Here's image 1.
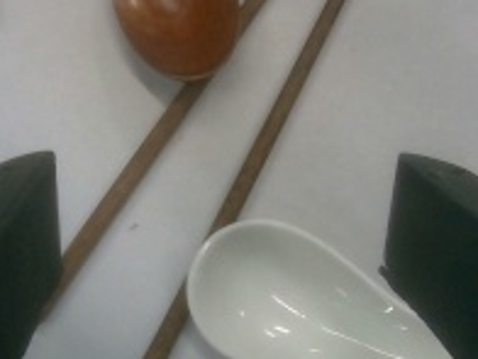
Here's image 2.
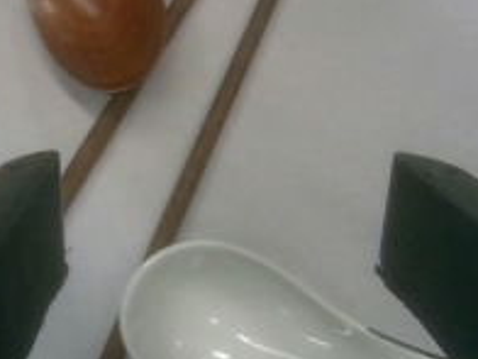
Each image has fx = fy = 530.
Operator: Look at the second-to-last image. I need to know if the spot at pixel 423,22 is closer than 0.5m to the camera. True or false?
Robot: true
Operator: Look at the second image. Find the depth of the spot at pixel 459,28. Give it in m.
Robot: 0.178m
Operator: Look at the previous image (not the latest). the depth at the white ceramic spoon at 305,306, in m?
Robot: 0.165m
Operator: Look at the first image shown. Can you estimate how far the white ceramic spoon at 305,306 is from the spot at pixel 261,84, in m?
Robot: 0.075m
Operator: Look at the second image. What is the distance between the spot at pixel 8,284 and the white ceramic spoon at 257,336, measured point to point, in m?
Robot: 0.095m
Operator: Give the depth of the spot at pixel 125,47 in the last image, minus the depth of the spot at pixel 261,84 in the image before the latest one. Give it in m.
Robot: -0.034m
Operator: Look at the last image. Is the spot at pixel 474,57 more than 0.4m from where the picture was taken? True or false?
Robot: false
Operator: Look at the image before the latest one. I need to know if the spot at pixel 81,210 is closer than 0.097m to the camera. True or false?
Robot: false
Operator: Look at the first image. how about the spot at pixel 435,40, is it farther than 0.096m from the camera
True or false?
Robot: true
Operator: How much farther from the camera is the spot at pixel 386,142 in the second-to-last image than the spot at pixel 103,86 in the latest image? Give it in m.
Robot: 0.032m
